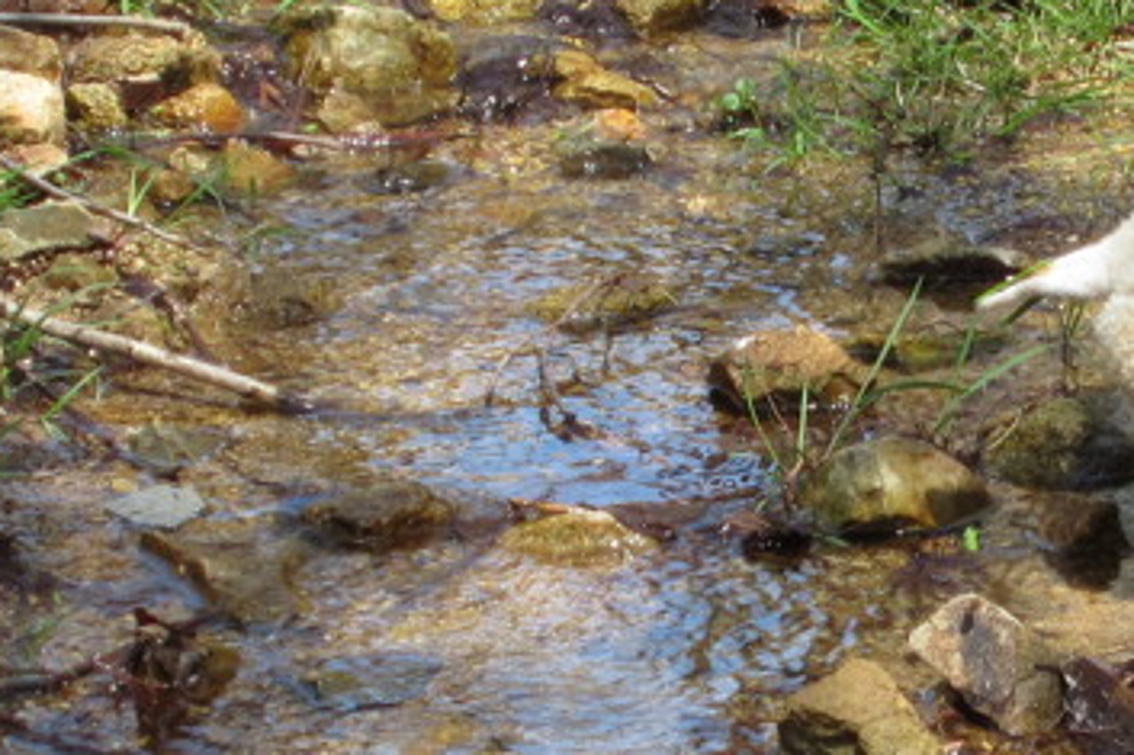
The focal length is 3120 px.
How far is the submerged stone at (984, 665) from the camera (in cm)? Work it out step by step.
Edge pixels: (938, 606), (1053, 730)
Physical size ≈ 28.0 cm
Apparent size = sqrt((1053 - 938)^2 + (730 - 606)^2) = 169 px
Depth = focal length * physical size / apparent size = 3120 * 28.0 / 169 = 516.9 cm
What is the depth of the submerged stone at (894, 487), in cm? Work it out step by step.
Edge pixels: (800, 501), (983, 479)
Physical size ≈ 33.6 cm
Apparent size = sqrt((983 - 800)^2 + (501 - 479)^2) = 184 px
Depth = focal length * physical size / apparent size = 3120 * 33.6 / 184 = 569.7 cm
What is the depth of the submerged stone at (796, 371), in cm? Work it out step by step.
Edge pixels: (709, 386), (857, 360)
Physical size ≈ 28.8 cm
Apparent size = sqrt((857 - 709)^2 + (386 - 360)^2) = 150 px
Depth = focal length * physical size / apparent size = 3120 * 28.8 / 150 = 599.0 cm
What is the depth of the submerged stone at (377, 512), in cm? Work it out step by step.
Edge pixels: (302, 526), (458, 508)
Physical size ≈ 27.5 cm
Apparent size = sqrt((458 - 302)^2 + (526 - 508)^2) = 157 px
Depth = focal length * physical size / apparent size = 3120 * 27.5 / 157 = 546.5 cm
